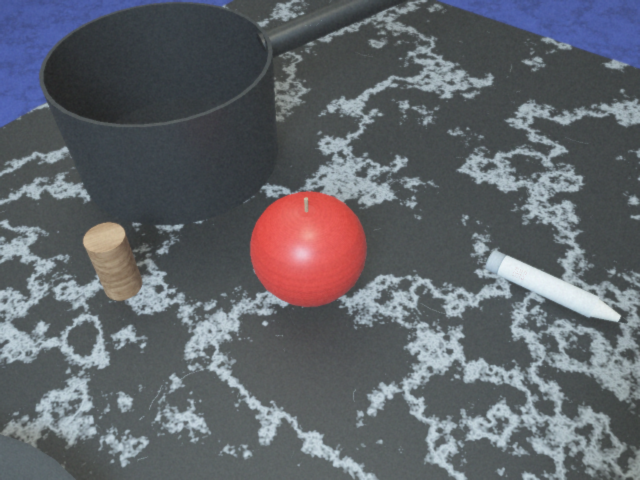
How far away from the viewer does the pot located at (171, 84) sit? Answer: 57.3 cm
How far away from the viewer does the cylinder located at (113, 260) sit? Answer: 40.2 cm
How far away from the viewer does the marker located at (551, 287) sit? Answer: 41.4 cm
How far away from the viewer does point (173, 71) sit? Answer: 56.4 cm
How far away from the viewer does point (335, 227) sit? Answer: 38.3 cm
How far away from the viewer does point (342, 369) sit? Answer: 39.1 cm
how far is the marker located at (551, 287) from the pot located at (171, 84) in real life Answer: 37.2 cm
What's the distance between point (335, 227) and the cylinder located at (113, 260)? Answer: 14.5 cm
